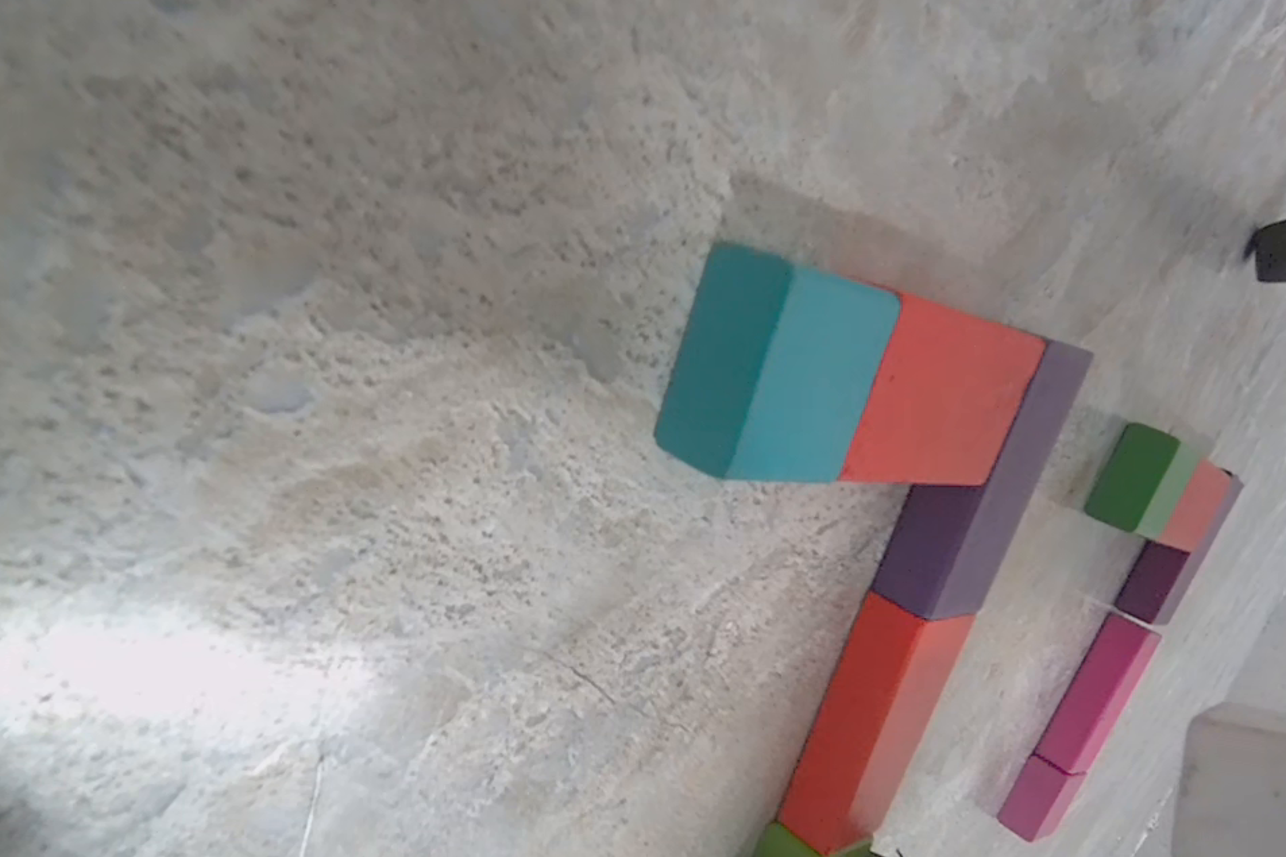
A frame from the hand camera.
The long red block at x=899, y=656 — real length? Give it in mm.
58 mm
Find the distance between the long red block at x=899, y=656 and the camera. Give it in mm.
199 mm
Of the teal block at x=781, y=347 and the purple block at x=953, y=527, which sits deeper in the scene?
the purple block
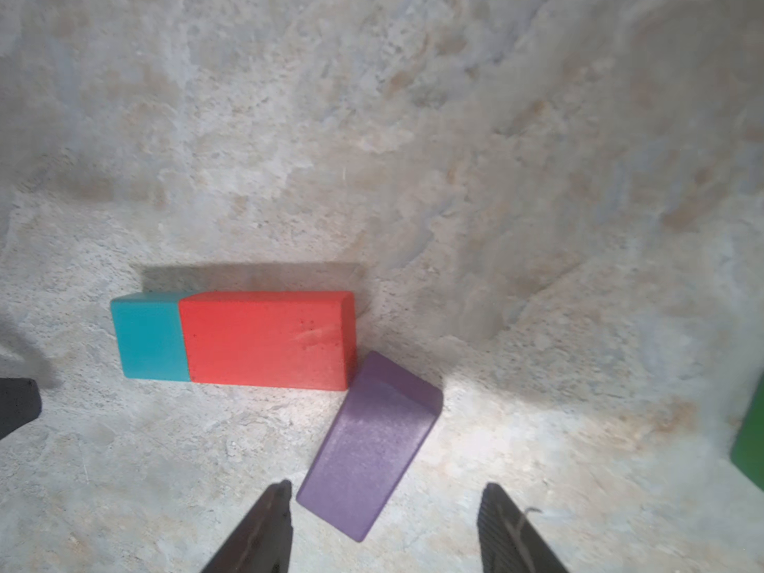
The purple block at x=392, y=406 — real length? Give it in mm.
61 mm
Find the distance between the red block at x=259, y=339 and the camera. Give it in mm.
121 mm
